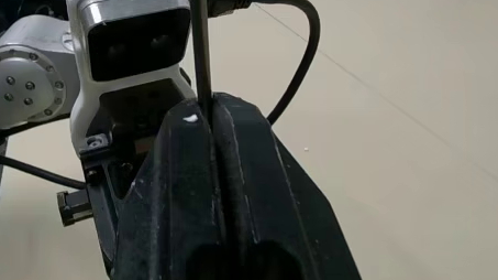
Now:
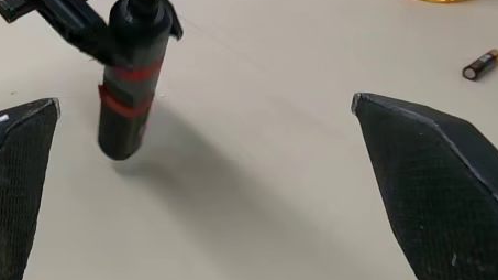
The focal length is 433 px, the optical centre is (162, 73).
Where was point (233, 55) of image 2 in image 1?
[392, 114]
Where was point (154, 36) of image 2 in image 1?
moved
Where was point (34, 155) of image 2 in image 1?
on the gripper
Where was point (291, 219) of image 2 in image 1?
out of view
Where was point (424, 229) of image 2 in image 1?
on the gripper
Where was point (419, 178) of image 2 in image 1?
on the gripper
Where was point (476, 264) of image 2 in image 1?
on the gripper
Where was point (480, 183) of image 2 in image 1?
on the gripper
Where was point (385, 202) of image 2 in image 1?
on the gripper
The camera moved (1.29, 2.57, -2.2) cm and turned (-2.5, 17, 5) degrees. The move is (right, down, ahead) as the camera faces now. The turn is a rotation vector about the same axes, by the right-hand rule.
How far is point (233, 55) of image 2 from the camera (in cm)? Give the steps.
Same point in image 1: (392, 114)
Lens distortion: small
Corrected for the turn = (392, 114) rotated by (2.5, -17, -5) degrees = (247, 79)
Disparity in y = 79 − 55 = 24 px
Pixels from centre = 79 − 73 = 6 px
Depth = (focal length × move down − pixels from centre × move ahead) / disparity = (433 × 2.57 − 6 × (-2.2)) / 24 = (1112.81 − (-13.2)) / 24 = 1126.01 / 24 = 46.9 cm
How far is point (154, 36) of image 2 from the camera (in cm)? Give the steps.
Same point in image 1: it moved, so can't triangulate
Estimated depth ≈ 22.1 cm
